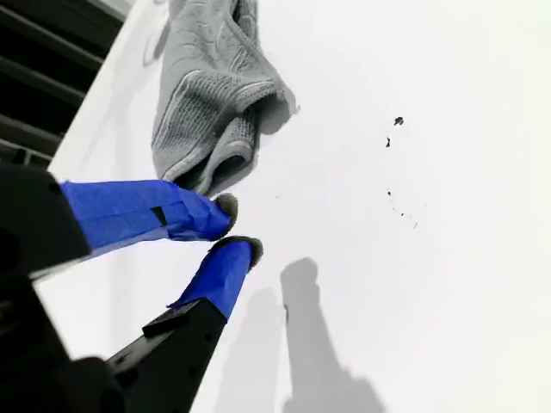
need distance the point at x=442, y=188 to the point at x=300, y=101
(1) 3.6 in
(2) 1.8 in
(1)
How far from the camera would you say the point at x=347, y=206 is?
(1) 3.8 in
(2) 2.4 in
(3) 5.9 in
(3)
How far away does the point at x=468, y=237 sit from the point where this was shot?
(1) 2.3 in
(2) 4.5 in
(2)
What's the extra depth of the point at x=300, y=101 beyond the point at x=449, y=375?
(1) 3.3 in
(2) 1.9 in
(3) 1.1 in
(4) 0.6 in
(1)
